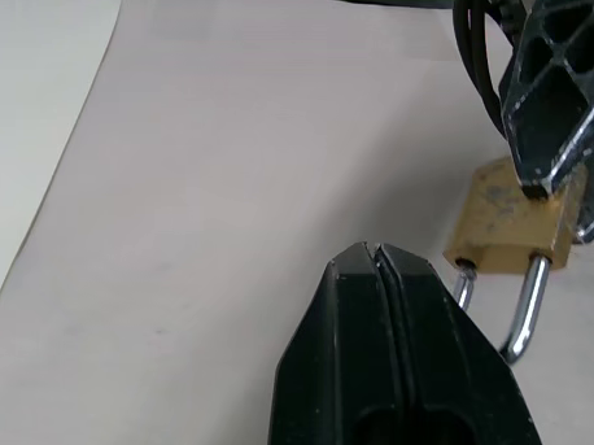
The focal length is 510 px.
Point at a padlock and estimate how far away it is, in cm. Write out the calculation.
Location: (510, 232)
Edge pixels: (454, 230), (556, 268)
Size in the image = √((556 - 454)² + (268 - 230)²) = 109 px
Physical size ≈ 2.0 cm
Depth = focal length · physical size / size in the image = 510 · 2.0 / 109 = 9.4 cm
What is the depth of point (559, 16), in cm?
9.5
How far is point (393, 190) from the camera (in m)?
0.325
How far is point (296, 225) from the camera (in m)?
0.294
